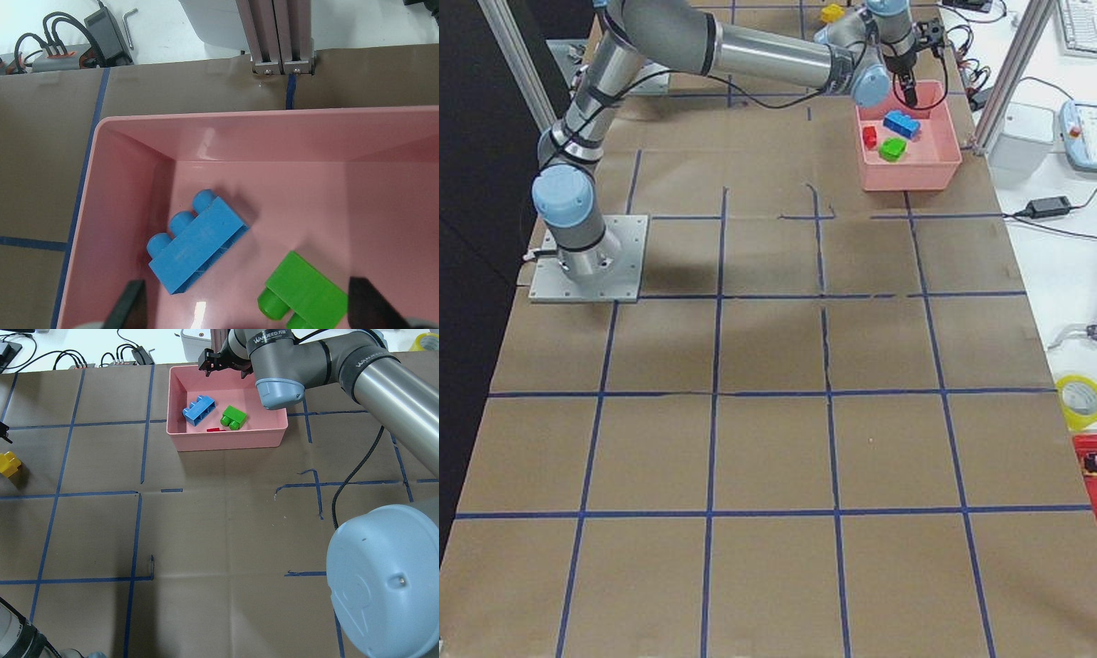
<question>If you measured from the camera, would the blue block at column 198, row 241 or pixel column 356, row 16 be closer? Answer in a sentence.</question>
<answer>Of the blue block at column 198, row 241 and pixel column 356, row 16, nearest the camera position is the blue block at column 198, row 241.</answer>
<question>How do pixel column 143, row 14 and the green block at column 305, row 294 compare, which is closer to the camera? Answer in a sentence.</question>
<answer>Of pixel column 143, row 14 and the green block at column 305, row 294, nearest the camera position is the green block at column 305, row 294.</answer>
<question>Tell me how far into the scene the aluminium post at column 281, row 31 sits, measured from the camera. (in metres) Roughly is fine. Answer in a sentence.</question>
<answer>The depth of the aluminium post at column 281, row 31 is 0.31 m.</answer>
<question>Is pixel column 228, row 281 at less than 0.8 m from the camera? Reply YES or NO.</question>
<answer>YES</answer>
